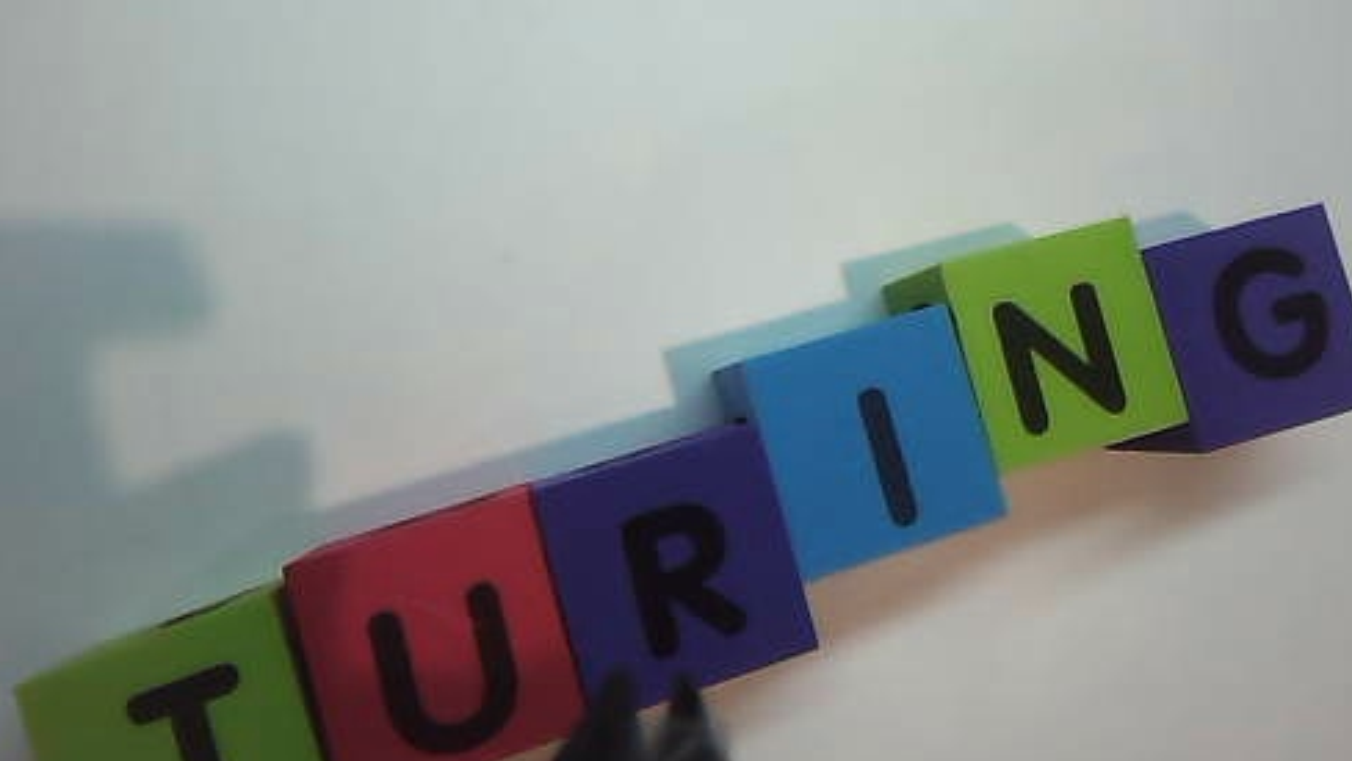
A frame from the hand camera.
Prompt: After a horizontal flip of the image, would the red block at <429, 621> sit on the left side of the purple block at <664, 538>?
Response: no

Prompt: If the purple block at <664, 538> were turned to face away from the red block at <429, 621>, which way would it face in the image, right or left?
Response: right

